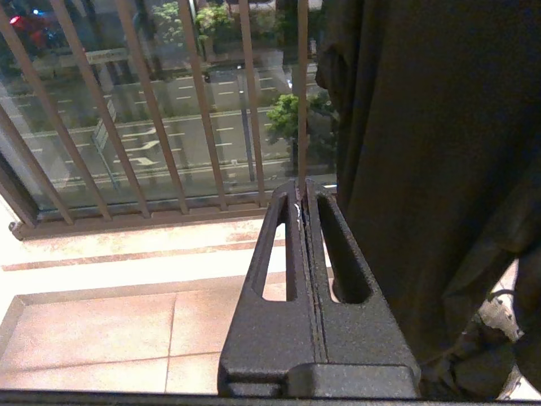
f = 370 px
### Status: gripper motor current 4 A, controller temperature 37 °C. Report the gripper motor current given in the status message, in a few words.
4 A

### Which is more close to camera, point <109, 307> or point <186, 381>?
Point <186, 381> is the nearer one.

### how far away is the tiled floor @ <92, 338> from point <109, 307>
Approximately 4.6 inches.

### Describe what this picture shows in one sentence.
A black gripper points toward a barred window overlooking a street with trees at night, with a dark curtain on the right and a tiled floor below.

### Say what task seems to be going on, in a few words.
Unclear; gripper facing a window

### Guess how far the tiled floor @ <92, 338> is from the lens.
Roughly 47.4 inches from the viewpoint.

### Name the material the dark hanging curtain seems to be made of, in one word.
Fabric

